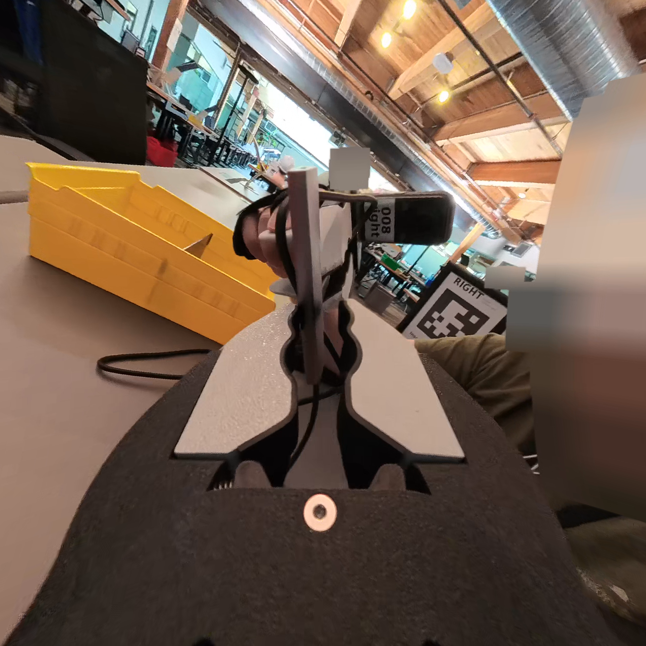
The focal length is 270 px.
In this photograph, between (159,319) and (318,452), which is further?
(159,319)

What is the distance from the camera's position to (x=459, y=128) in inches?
184.39

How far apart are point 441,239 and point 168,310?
331 mm

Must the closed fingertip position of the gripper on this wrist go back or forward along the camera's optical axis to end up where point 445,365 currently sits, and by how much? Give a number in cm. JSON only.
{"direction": "forward", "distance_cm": 29.7}

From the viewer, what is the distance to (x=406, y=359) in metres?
0.09

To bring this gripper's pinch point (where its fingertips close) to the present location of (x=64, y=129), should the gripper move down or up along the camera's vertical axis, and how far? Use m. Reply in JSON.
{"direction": "up", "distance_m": 0.682}

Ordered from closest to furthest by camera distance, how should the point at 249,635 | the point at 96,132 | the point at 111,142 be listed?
1. the point at 249,635
2. the point at 96,132
3. the point at 111,142

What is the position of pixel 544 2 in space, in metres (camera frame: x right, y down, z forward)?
(1.362, -1.975, 1.669)

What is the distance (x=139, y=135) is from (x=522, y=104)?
141.97 inches

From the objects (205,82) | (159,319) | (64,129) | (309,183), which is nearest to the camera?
(309,183)

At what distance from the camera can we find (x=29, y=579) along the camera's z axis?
140 millimetres

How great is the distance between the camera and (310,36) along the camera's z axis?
4526 millimetres

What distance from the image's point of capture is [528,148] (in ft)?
14.13

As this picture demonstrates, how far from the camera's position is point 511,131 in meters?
3.58

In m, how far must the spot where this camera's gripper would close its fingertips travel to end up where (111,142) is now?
1.53

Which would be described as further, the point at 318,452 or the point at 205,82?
the point at 205,82

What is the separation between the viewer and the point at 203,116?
442.5 centimetres

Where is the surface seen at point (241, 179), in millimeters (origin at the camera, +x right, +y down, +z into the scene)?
(-724, -1282, 2415)

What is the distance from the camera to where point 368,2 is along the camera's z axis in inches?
149.79

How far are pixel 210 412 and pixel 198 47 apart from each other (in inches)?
288.61

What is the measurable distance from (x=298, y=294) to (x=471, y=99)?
19.316 feet

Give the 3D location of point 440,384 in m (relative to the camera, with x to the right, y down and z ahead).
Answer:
(0.036, 0.019, 0.082)

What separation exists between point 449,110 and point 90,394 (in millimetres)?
6428

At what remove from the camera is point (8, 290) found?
0.860 ft

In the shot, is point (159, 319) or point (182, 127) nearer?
point (159, 319)

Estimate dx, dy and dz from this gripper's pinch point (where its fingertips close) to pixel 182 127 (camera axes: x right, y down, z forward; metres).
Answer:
(-2.309, -3.214, 4.312)

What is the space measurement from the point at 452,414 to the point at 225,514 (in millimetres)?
59
